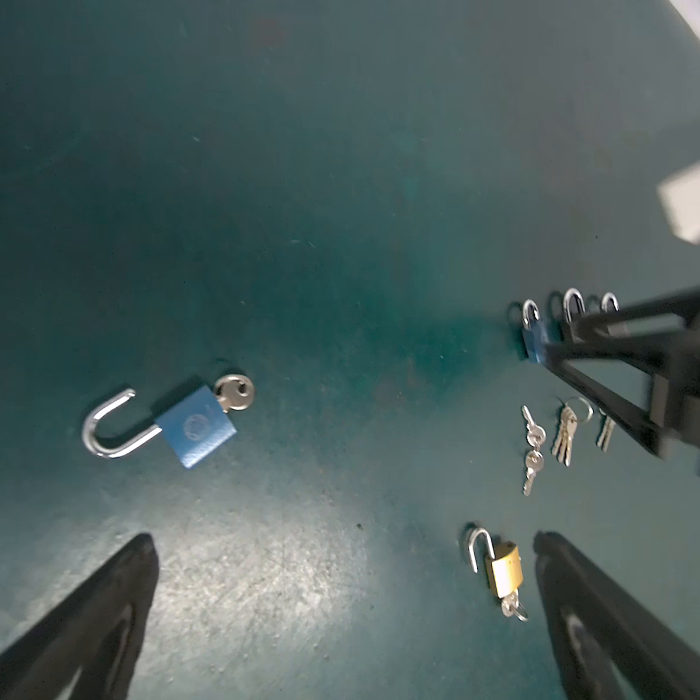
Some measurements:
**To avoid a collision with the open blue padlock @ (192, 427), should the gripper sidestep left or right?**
Right.

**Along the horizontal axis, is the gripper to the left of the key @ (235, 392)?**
No.

